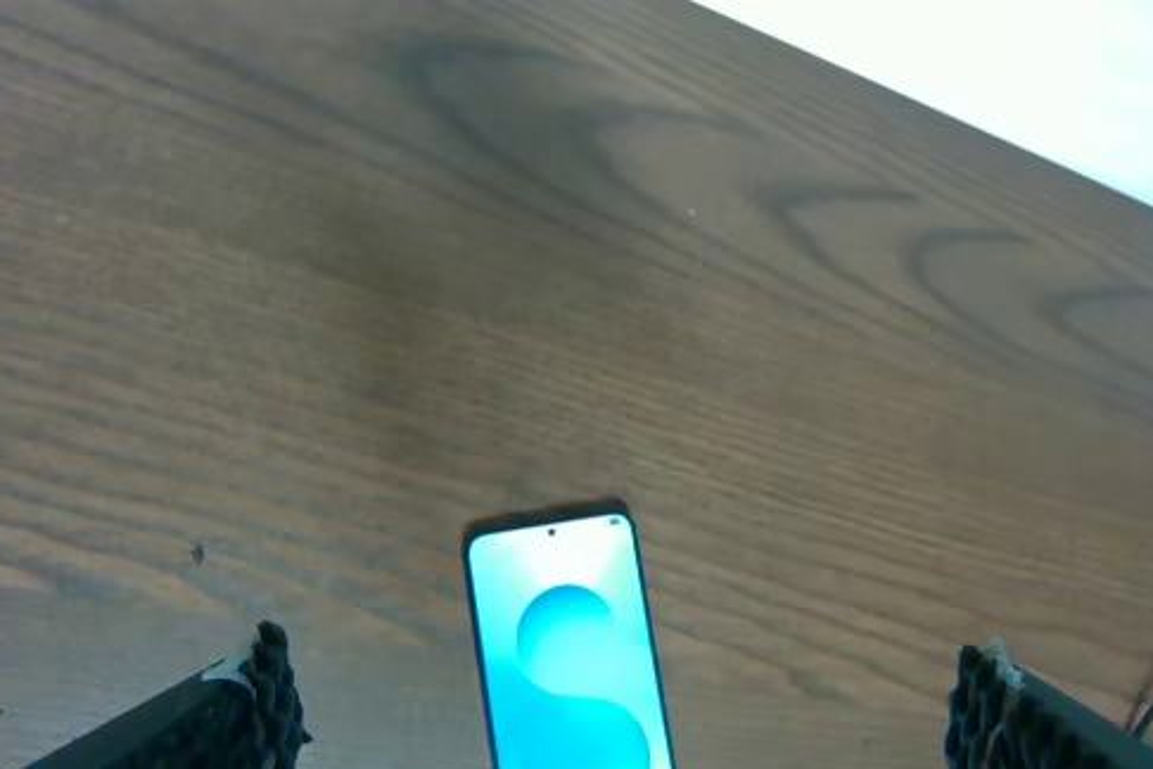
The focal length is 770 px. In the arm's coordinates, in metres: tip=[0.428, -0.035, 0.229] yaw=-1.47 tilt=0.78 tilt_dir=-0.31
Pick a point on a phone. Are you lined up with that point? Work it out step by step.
Phone: at (582, 748)
Where the gripper would land if lowered straight down: (412, 641)
Error right in the image ~ 0.069 m
Error up in the image ~ -0.041 m
Image right, in the arm's axes = (cos(yaw), sin(yaw)) = (cos(-1.47), sin(-1.47)) = (0.101, -0.995)
Image up, in the arm's axes = (-sin(yaw), cos(yaw)) = (0.995, 0.101)
Move = error right * image right + error up * image up = 0.069 * (0.101, -0.995) + (-0.041) * (0.995, 0.101) = (-0.034, -0.073) m
Goal = tip + move = (0.428, -0.035) + (-0.034, -0.073) = (0.394, -0.108) m
Distance to move = sqrt((-0.034)**2 + (-0.073)**2) = 0.081 m
Lined up (within 0.02 m)? 0.081 >= 0.02, so no
